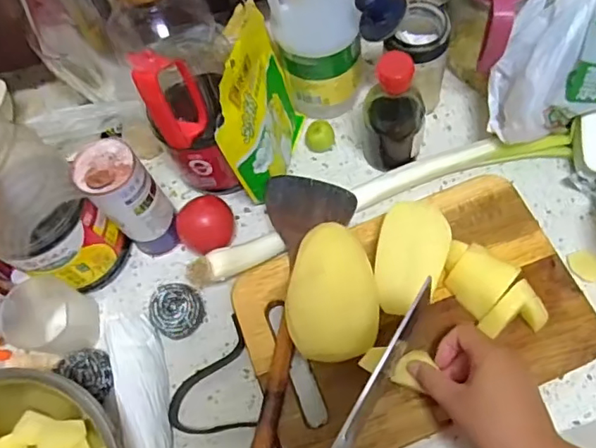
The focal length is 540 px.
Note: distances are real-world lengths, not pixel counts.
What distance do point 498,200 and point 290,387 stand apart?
27.0cm

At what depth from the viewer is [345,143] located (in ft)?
1.974

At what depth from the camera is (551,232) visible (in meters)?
0.530

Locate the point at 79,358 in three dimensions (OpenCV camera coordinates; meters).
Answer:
(-0.200, 0.124, 0.506)

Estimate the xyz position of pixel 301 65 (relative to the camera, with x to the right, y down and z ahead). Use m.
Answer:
(0.004, -0.159, 0.542)

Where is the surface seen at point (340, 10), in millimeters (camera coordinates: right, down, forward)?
(40, -200, 504)

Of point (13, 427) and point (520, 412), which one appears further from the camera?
point (13, 427)

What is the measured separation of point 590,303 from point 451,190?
0.166m

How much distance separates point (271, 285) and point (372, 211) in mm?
133

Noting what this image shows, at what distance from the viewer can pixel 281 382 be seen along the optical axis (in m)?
0.475

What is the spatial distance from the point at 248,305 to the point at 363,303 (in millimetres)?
120

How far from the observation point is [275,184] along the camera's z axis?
1.772ft

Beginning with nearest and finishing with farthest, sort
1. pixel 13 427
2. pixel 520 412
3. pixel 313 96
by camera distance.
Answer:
pixel 520 412
pixel 13 427
pixel 313 96

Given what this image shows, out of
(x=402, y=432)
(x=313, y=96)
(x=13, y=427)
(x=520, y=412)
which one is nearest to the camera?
(x=520, y=412)

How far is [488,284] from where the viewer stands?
1.550 ft

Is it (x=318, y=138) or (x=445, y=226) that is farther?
(x=318, y=138)

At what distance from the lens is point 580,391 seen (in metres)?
0.468

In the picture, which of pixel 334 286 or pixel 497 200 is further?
pixel 497 200

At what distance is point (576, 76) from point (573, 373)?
272mm

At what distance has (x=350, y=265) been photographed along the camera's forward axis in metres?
0.466

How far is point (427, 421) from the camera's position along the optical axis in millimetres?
452

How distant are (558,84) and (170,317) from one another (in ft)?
1.387

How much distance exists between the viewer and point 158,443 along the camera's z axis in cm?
46.3
